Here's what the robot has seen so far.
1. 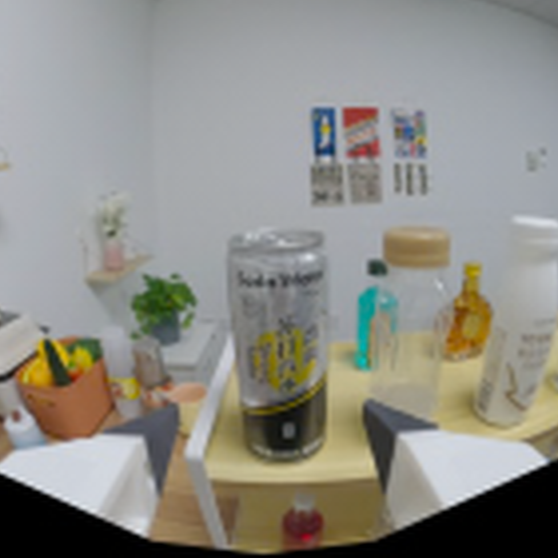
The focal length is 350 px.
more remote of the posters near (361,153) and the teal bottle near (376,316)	the posters
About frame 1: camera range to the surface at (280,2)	160.9 cm
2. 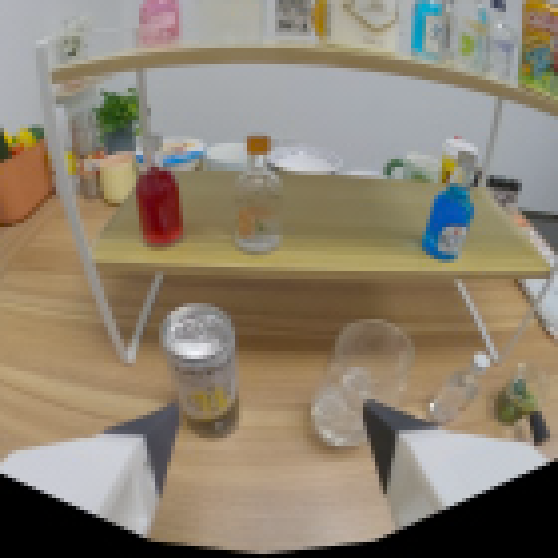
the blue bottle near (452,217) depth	27.1 cm
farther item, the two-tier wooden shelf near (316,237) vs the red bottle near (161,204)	the two-tier wooden shelf
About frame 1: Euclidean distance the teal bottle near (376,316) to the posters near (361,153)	186.0 cm
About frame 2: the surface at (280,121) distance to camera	193.6 cm
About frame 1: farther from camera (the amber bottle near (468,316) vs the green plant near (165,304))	the green plant
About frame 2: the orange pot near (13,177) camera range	53.7 cm
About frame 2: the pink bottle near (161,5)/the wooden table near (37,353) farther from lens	the wooden table
